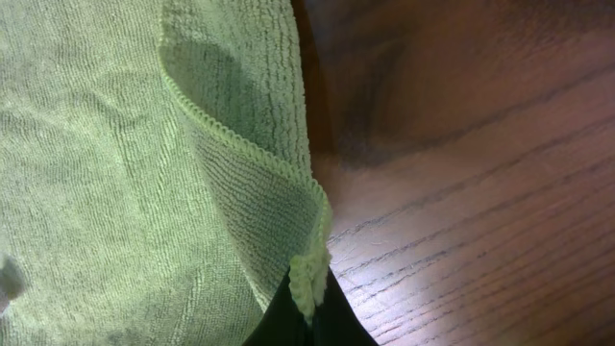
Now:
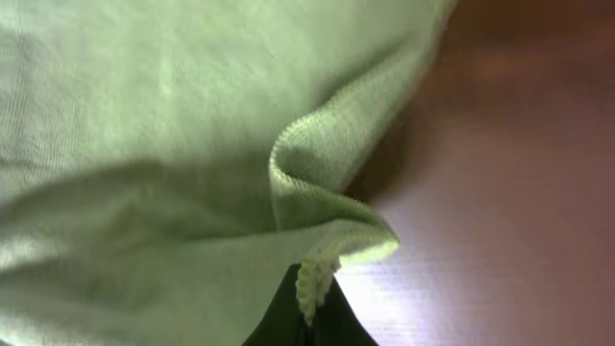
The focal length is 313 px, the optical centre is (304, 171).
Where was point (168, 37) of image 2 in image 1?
out of view
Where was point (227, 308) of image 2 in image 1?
out of view
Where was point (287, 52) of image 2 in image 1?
out of view
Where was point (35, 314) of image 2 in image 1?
out of view
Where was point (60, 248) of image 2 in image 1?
out of view
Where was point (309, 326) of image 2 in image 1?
on the gripper
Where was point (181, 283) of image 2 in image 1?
out of view
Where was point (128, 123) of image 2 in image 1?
out of view
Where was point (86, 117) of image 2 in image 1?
out of view
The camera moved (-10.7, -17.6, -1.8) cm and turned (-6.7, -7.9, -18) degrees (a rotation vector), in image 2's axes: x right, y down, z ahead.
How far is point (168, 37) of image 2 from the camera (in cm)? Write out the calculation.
Same point in image 1: out of view, so can't triangulate
Estimated depth ≈ 18.1 cm
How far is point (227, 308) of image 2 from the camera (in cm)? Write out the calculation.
Same point in image 1: out of view, so can't triangulate
Estimated depth ≈ 17.1 cm
